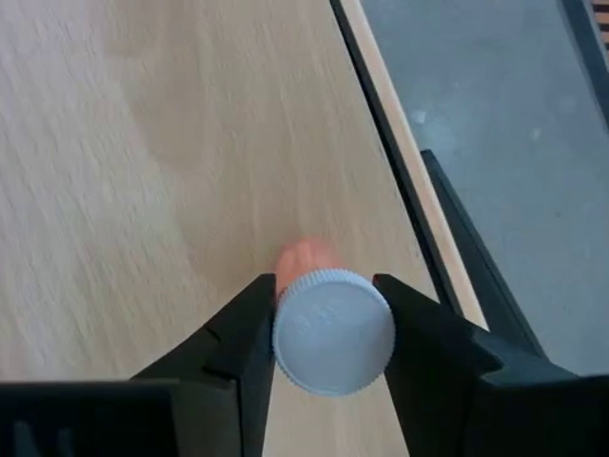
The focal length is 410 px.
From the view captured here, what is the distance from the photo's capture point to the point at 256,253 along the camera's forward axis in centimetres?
15.0

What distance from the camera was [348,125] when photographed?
0.15 meters

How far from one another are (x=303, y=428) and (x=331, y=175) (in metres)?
0.09

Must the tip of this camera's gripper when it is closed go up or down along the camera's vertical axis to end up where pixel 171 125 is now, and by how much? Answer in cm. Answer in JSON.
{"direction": "up", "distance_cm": 5.4}

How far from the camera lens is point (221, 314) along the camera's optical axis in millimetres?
81

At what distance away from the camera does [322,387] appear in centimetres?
8.8

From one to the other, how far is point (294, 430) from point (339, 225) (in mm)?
78

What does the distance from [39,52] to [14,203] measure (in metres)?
0.05

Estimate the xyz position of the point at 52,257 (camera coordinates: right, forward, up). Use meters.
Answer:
(-0.085, 0.137, -0.010)

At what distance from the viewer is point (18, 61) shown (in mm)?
134

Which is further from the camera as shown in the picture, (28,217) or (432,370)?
(28,217)

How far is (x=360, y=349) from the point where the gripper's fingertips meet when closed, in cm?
2.3

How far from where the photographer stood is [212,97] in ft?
0.48

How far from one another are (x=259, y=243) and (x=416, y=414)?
0.08 m

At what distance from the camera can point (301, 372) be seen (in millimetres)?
88

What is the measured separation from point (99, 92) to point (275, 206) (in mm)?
72

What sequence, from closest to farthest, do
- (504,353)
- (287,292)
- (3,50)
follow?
(504,353) → (287,292) → (3,50)

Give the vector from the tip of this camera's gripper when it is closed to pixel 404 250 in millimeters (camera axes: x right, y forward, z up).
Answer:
(30, 49, 10)

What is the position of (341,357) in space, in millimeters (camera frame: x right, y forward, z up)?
(8, 87, -27)

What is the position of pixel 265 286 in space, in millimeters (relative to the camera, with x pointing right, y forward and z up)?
(-9, 97, -13)

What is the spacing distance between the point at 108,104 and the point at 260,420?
11.6 cm

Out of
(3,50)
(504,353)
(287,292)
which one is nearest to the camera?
(504,353)

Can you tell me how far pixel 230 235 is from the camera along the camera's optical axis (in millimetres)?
148

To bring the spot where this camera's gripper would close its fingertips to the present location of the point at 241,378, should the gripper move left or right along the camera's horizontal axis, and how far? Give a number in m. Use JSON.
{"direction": "left", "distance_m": 0.017}

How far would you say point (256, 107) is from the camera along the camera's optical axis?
0.15 meters

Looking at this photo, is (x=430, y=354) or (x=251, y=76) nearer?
(x=430, y=354)

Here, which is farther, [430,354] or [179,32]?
[179,32]
